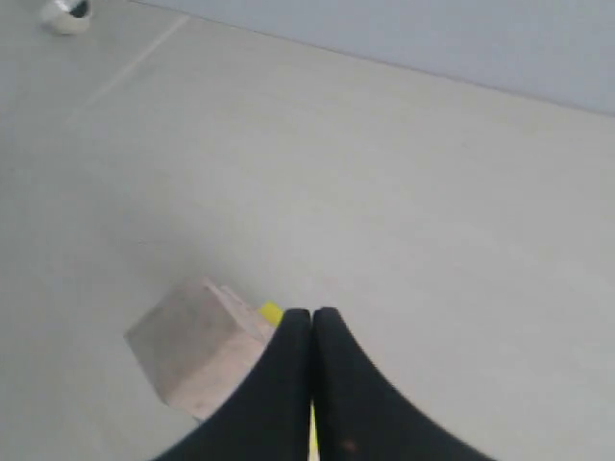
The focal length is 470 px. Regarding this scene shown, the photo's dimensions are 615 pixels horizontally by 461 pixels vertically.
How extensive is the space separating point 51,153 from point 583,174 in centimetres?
72.8

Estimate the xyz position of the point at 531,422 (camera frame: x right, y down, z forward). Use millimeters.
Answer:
(152, 141, 322)

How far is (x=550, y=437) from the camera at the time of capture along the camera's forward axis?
0.31 meters

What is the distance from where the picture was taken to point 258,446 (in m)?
0.06

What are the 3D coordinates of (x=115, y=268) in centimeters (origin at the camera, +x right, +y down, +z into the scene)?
(-22.1, 6.5, 55.4)

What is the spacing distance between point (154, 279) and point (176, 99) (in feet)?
1.02

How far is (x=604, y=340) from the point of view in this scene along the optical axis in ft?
1.09

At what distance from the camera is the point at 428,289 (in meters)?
0.40

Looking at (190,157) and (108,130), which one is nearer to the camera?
(190,157)

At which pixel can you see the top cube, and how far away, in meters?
(193, 346), 0.185 meters

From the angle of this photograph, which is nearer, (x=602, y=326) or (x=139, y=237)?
(x=602, y=326)

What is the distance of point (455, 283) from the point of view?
0.39 metres

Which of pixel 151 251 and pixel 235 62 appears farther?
pixel 235 62

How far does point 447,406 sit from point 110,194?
1.627ft

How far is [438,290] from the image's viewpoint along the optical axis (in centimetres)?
39.6

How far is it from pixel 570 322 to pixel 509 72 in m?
0.27

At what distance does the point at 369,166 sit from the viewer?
501mm

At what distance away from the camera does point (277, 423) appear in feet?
0.23
